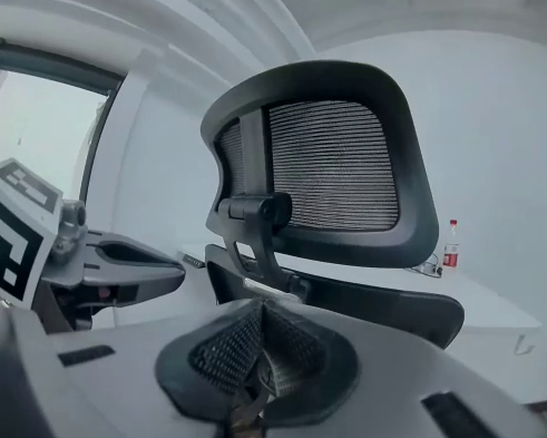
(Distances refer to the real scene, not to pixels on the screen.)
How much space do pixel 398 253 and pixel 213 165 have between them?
0.975 metres

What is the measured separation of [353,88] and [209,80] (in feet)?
3.676

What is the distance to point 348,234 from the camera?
15.1 cm

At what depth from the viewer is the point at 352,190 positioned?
155 millimetres

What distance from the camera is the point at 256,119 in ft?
0.514

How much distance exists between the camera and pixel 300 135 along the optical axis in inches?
6.20

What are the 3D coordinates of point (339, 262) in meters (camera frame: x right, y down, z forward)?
(0.064, 0.042, 0.154)

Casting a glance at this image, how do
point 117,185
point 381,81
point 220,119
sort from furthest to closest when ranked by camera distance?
1. point 117,185
2. point 220,119
3. point 381,81

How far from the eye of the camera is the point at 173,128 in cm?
70.2

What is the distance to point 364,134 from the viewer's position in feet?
0.449

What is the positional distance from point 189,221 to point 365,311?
850mm

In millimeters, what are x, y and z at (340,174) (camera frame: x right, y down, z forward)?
(66, -44, 156)

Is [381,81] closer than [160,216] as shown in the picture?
Yes

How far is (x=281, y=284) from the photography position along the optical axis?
0.174 metres

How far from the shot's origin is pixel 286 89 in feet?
0.425

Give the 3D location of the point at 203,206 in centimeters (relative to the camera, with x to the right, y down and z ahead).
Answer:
(-38.6, -6.8, 87.8)

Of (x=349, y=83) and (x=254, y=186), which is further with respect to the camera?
(x=254, y=186)

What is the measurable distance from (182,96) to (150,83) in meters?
0.189

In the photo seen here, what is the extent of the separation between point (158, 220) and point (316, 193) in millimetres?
776

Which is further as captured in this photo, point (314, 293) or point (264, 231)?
point (314, 293)

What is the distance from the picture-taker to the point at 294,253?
0.568 feet

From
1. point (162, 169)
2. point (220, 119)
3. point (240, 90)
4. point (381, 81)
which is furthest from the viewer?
point (162, 169)

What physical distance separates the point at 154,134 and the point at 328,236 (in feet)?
2.831
